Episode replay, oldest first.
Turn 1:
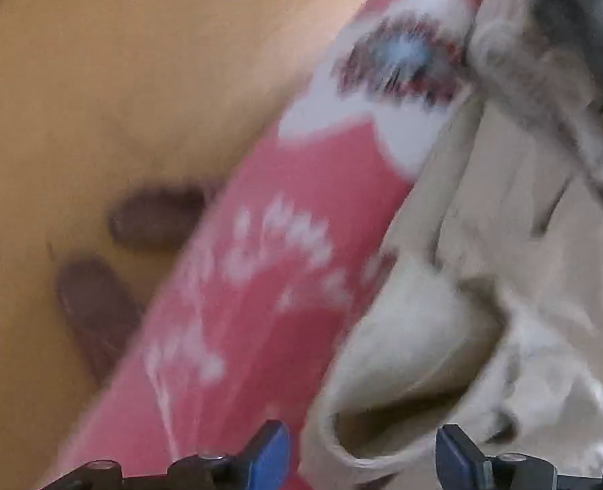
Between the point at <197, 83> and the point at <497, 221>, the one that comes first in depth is the point at <497, 221>.
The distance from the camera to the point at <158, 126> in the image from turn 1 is 81.3 cm.
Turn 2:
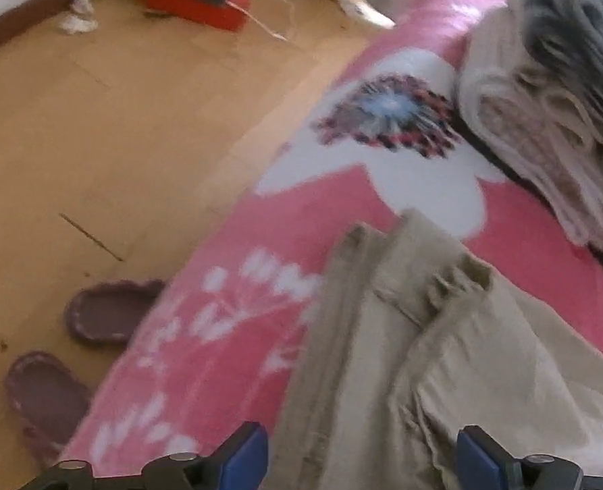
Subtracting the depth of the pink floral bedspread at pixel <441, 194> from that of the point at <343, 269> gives -8.9 cm.
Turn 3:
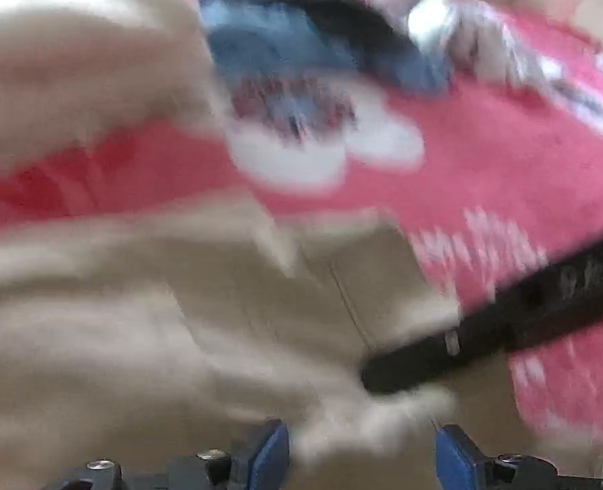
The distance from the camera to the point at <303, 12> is 53.7 cm.
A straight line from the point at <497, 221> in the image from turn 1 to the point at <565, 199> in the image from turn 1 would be 8.4 cm long.
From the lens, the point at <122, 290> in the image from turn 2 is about 67.8 cm away.
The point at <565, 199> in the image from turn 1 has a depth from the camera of 40.6 cm.
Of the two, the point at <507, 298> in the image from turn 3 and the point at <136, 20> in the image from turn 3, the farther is the point at <136, 20> in the image from turn 3.
